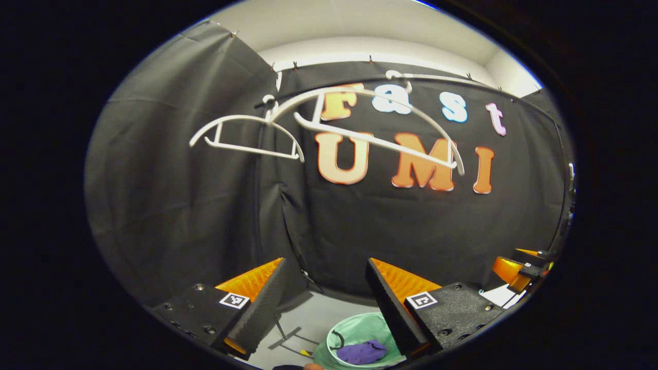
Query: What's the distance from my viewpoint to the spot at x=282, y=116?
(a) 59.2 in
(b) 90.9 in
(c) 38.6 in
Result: (c)
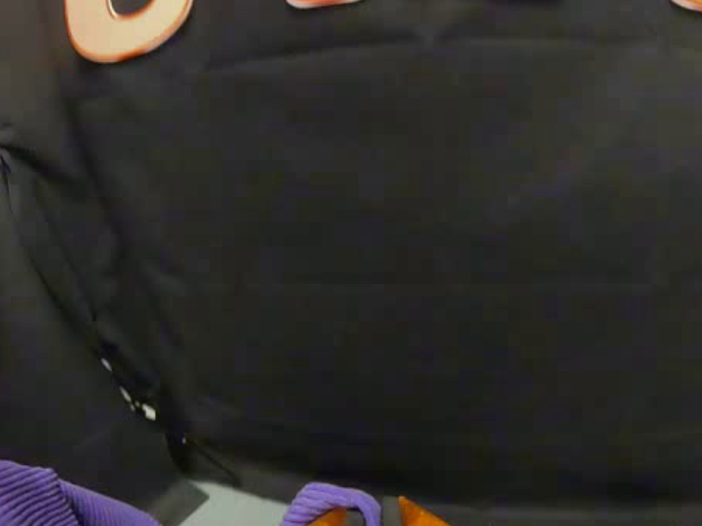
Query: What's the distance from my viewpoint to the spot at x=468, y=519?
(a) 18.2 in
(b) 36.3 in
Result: (b)
